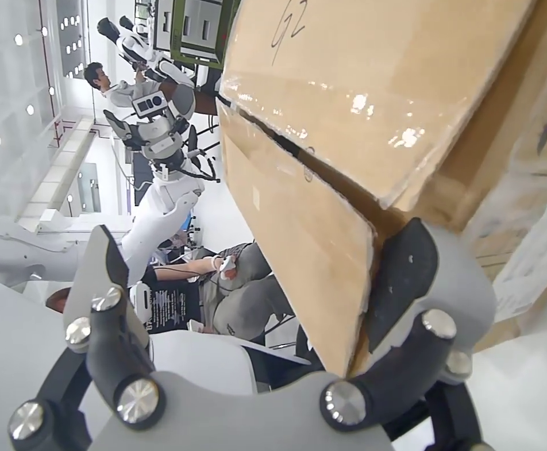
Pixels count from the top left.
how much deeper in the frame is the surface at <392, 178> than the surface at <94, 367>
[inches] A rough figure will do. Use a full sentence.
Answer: Relative to the camera, the surface at <392, 178> is deeper than the surface at <94, 367> by 1 inch.
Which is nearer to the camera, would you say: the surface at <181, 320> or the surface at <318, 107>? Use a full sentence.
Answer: Between the surface at <181, 320> and the surface at <318, 107>, the one more in the foreground is the surface at <318, 107>.
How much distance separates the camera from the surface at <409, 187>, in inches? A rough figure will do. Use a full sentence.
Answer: Along the camera's viewing axis, the surface at <409, 187> is 3 inches out.
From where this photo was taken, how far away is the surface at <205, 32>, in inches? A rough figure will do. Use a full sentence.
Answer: The range from the camera to the surface at <205, 32> is 63 inches.
